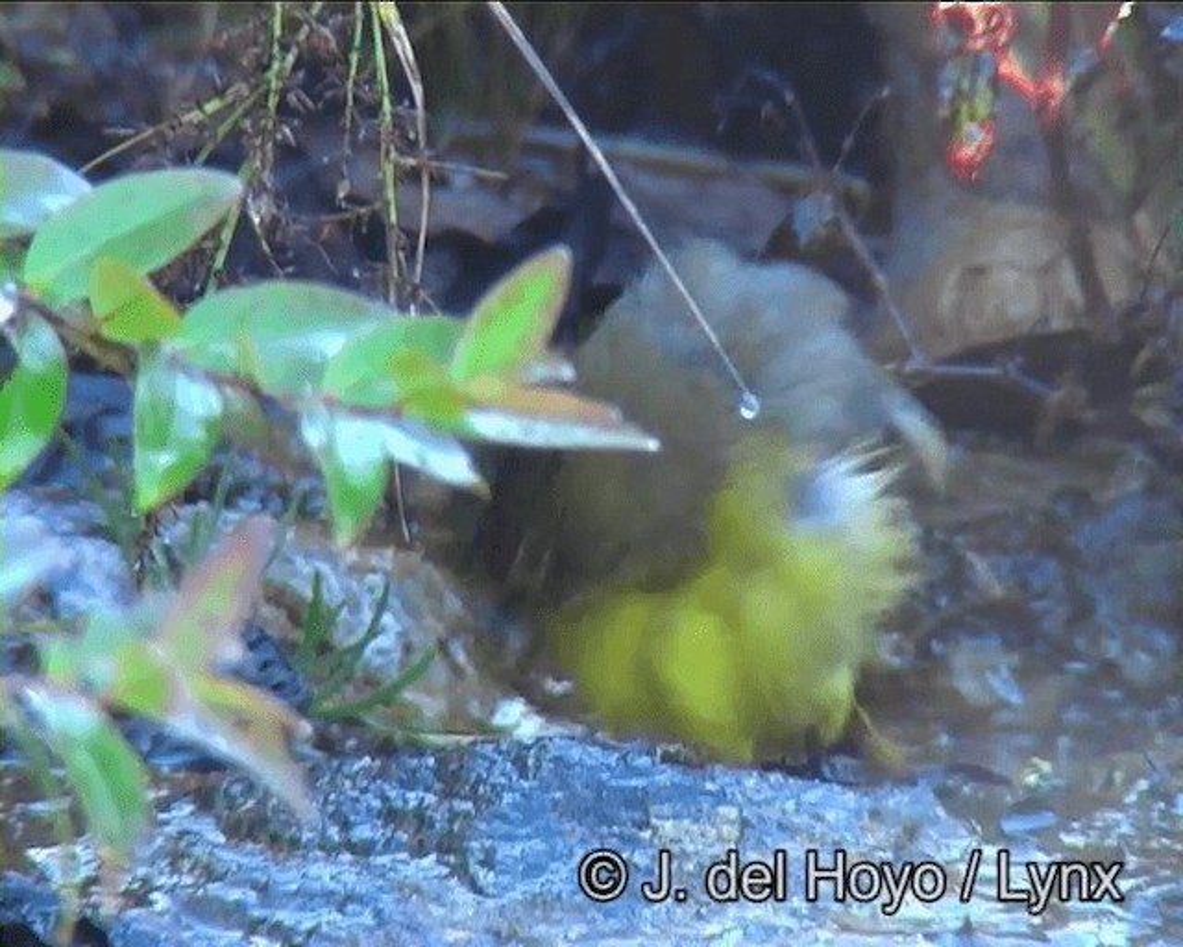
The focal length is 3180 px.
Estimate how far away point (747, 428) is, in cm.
72.8
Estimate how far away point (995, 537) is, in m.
0.79
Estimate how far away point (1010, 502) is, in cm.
80.3
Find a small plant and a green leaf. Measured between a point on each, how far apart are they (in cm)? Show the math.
Small plant: at (346, 661), depth ≈ 64.4 cm
Green leaf: at (276, 332), depth ≈ 44.9 cm
Difference across the image ≈ 5.8 cm
Depth difference = 64.4 - 44.9 = 19.5 cm
Distance = √(difference across the image² + depth difference²) = √(5.8² + 19.5²) = 20.3 cm
